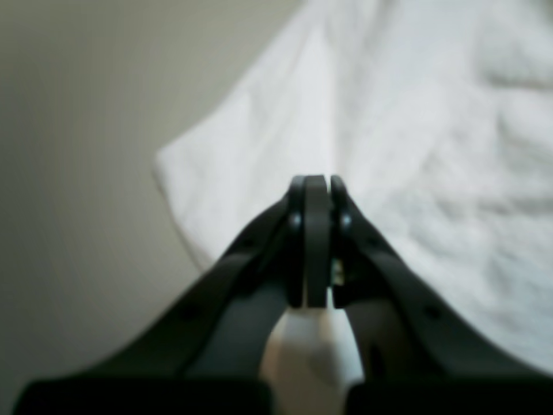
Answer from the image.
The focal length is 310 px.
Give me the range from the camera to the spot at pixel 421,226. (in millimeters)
138 mm
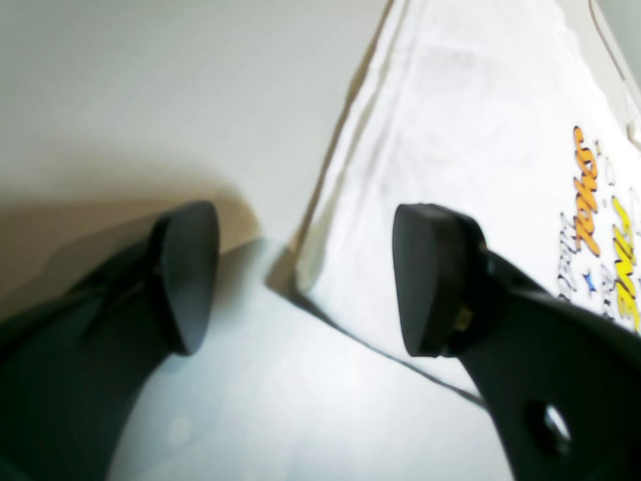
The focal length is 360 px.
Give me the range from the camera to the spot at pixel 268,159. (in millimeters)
151 mm
